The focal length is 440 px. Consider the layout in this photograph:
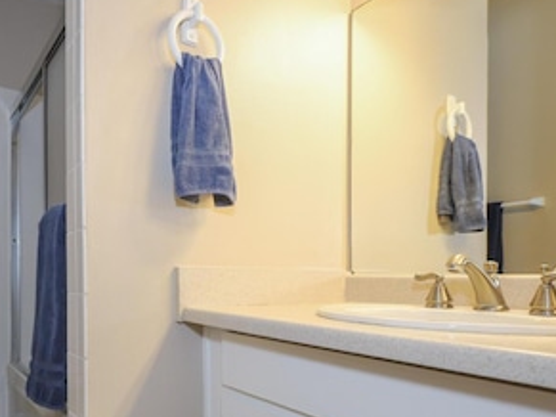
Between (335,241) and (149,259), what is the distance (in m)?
0.65

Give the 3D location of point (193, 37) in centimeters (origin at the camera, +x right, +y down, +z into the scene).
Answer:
(-23, -41, 118)

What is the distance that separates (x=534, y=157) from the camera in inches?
48.5

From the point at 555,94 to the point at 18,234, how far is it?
7.20ft

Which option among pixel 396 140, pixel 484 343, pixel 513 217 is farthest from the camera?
pixel 396 140

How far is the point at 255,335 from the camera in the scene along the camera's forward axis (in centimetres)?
95

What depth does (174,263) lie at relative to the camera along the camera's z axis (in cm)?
108

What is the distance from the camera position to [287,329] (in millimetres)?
805

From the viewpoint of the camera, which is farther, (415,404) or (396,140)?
(396,140)

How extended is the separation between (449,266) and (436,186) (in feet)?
0.84

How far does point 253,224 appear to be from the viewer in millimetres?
1265

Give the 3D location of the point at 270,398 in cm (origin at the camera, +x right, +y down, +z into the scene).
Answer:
(-2, 41, 92)

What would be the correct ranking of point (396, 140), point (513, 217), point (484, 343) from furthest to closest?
point (396, 140)
point (513, 217)
point (484, 343)

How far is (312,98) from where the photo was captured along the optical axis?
1473 millimetres

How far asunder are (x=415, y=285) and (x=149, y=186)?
79 cm

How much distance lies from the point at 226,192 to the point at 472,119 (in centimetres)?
68

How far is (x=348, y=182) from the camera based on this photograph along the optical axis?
5.02 feet

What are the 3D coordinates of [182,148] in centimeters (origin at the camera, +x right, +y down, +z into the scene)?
(-24, -14, 108)

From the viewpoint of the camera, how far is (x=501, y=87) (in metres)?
1.31

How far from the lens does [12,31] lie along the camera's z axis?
2479 mm

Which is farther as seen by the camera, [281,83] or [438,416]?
[281,83]

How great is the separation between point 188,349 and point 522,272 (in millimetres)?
820
